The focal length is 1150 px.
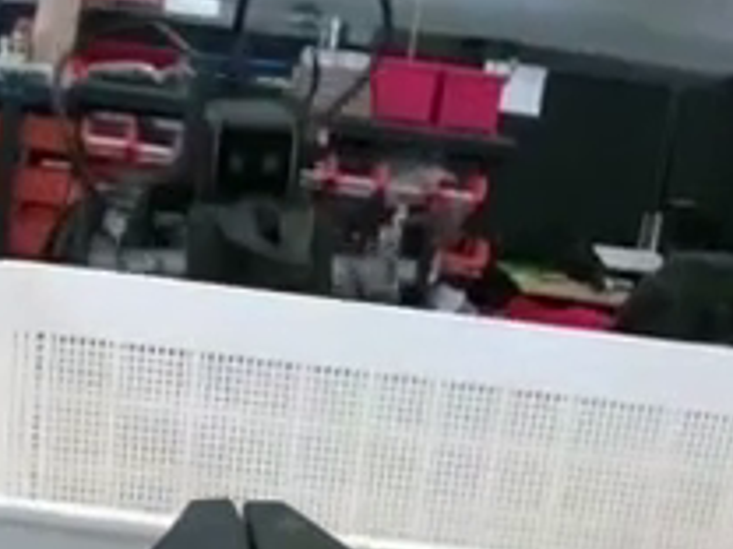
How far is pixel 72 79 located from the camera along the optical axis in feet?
7.616

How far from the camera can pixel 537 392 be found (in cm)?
46.1

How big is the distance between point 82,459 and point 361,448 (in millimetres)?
108

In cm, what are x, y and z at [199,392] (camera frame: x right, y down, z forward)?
(-6.5, 4.5, 43.4)

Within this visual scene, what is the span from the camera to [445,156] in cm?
222.2

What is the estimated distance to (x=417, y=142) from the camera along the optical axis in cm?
219.7

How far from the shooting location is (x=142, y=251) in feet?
1.937

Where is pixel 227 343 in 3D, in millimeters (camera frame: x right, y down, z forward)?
(-54, 26, 435)

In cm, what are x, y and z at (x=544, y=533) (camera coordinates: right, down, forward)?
(6.7, 10.2, 46.6)

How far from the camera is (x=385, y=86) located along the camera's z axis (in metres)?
2.234

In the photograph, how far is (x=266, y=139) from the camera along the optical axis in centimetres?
60.6

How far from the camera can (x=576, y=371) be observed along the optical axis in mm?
464

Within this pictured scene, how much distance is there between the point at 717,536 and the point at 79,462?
25.2cm

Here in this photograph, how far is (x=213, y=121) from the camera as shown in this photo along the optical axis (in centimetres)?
60.1

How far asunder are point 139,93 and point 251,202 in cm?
167.6

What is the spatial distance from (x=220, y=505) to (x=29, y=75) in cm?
239.9
